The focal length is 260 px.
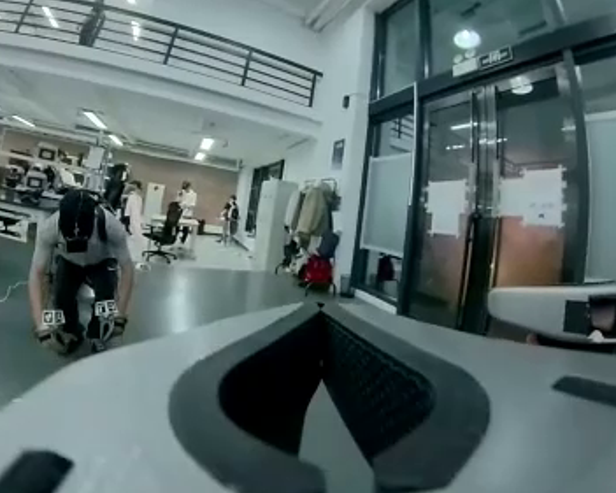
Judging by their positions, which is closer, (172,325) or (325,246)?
(172,325)

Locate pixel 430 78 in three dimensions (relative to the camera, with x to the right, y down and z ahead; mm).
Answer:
(1488, -1942, 2530)

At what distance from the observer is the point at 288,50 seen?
411.3cm

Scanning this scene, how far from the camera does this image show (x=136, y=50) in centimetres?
302.6

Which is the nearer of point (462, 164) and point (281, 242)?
point (462, 164)

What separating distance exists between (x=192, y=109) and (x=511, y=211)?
443.7 centimetres

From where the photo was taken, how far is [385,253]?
135.12 inches

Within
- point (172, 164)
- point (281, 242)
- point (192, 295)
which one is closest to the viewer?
point (192, 295)

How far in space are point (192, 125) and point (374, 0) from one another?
163.79 inches

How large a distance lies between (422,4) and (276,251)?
4769mm

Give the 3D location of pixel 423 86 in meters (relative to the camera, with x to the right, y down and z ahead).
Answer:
(1.426, -1.877, 2.636)

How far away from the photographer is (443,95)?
248.0 cm

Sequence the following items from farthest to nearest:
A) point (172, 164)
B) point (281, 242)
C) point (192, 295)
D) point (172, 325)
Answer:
point (172, 164) > point (281, 242) > point (192, 295) > point (172, 325)

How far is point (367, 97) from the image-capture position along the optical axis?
354.2 centimetres

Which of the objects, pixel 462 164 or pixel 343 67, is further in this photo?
pixel 343 67

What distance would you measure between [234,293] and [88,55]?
3.895 metres

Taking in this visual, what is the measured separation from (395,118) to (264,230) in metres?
3.149

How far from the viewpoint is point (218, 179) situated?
7.688m

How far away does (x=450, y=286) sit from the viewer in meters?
2.556

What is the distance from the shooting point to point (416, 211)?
9.514ft

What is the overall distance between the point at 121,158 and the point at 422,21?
8.040 m

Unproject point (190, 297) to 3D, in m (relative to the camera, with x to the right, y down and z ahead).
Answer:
(-1.285, 0.597, 2.884)

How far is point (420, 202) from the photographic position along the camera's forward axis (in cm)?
287.9
